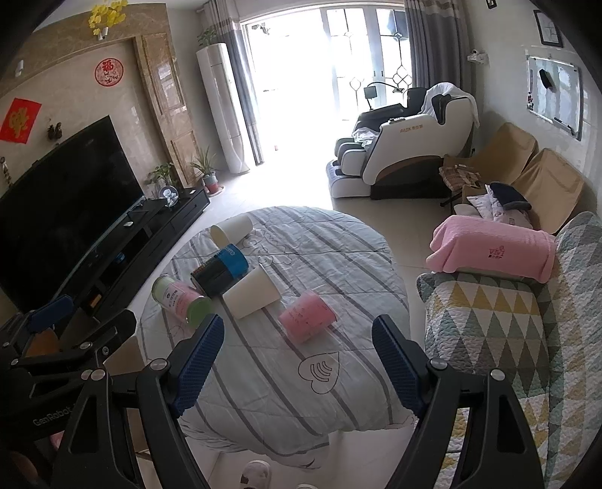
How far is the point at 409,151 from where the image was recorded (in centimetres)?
147.8

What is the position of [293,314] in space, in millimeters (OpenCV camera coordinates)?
(-5, 82, 331)

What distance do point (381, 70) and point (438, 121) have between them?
1.219 m

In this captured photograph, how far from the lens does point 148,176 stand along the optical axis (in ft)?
5.914

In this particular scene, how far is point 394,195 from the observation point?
1817mm

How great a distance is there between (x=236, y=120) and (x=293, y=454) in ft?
9.402

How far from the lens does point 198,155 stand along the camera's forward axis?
230.4 cm

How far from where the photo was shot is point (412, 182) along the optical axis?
1.700 meters

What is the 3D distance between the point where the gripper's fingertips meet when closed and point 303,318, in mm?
202

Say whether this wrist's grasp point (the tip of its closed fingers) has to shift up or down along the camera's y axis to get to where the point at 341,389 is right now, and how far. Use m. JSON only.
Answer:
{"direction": "down", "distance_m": 0.148}

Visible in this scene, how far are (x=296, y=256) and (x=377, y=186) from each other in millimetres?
1557

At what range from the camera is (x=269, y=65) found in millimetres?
2215

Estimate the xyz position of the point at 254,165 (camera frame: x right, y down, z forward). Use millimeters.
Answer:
(-553, -1214, 2852)

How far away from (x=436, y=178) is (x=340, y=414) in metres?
2.026

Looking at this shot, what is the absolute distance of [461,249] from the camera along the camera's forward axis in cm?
68.8

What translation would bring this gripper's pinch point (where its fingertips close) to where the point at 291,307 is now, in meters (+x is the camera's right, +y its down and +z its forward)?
(-0.009, 0.039, 0.215)

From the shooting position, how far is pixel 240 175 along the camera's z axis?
271.0cm

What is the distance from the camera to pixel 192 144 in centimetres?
216.3

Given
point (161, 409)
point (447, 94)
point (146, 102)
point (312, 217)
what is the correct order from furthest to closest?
point (146, 102)
point (447, 94)
point (312, 217)
point (161, 409)

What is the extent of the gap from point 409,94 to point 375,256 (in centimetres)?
213.1

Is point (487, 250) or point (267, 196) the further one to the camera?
point (267, 196)

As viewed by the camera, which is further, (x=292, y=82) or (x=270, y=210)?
(x=292, y=82)

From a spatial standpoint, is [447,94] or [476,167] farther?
[476,167]

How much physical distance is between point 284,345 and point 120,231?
5.936 feet

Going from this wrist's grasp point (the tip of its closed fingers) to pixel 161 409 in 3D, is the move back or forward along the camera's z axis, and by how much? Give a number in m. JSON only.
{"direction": "back", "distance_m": 0.077}

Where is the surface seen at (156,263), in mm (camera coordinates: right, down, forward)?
(-1155, 45, 1660)

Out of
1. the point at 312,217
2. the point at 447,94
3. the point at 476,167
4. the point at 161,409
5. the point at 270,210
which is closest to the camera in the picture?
the point at 161,409
